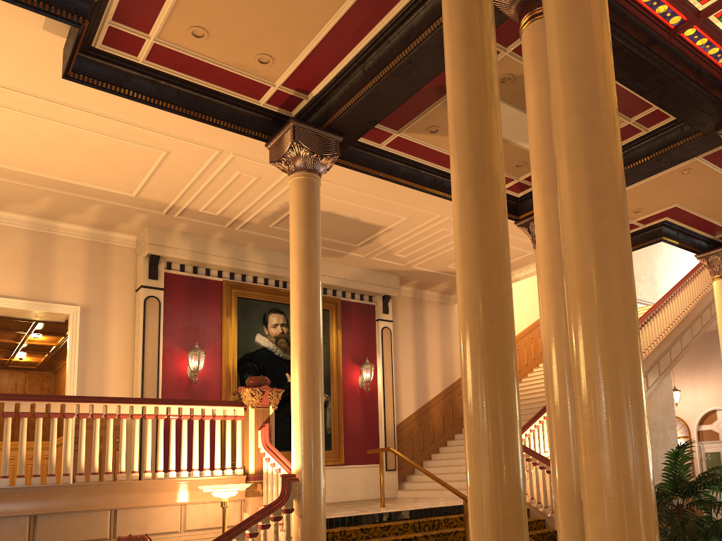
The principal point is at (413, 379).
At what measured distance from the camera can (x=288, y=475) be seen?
248 inches

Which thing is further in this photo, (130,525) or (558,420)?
(130,525)

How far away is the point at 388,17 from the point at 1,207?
7.02 metres

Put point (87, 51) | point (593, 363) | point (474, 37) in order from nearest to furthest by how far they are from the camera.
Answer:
1. point (593, 363)
2. point (474, 37)
3. point (87, 51)

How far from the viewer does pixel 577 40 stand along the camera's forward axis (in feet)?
10.7

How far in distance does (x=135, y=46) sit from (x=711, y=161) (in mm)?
7526

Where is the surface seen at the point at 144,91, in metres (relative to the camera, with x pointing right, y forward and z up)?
(-2.74, 6.23, 2.93)

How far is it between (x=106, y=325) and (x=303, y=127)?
5.47 meters

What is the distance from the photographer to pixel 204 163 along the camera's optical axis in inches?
327

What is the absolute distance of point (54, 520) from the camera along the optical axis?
6030 millimetres

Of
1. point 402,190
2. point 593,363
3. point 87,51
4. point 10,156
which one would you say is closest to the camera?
point 593,363

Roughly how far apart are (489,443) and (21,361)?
12928mm

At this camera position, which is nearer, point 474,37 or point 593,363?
point 593,363

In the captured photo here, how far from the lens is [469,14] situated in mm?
3990

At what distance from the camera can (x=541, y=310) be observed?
14.4ft

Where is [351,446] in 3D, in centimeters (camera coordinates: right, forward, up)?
(-116, 1251, -138)

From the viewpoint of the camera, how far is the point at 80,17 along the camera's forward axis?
16.9 ft

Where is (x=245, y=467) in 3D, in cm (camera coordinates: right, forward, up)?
(-197, 741, -106)

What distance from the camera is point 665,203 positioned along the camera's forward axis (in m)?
10.1

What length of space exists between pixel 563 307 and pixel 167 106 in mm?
4820

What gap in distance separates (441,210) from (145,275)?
5.08 meters

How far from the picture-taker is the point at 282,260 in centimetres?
1167

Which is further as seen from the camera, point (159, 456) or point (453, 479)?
point (453, 479)
